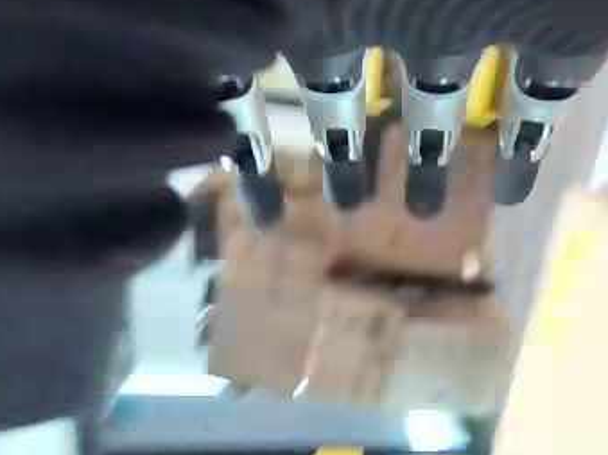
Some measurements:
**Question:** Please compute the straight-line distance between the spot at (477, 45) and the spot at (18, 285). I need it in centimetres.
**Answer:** 7.3 cm

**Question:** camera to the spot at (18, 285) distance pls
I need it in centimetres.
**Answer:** 6.4 cm

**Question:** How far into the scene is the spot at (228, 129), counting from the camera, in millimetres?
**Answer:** 76 mm

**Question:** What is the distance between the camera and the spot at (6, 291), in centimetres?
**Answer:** 6.4 cm

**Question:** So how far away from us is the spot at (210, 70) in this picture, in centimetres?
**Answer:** 6.8 cm

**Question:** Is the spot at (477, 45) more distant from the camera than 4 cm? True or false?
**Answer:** true

